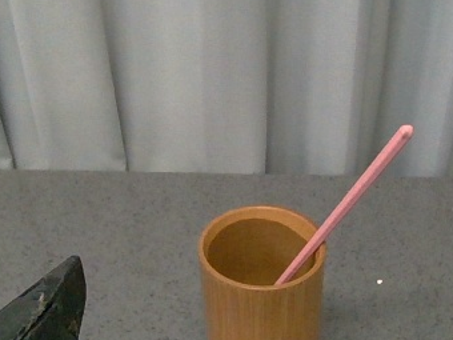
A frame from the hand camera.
* **range to the pink chopstick from gripper tips:** 8.5 inches
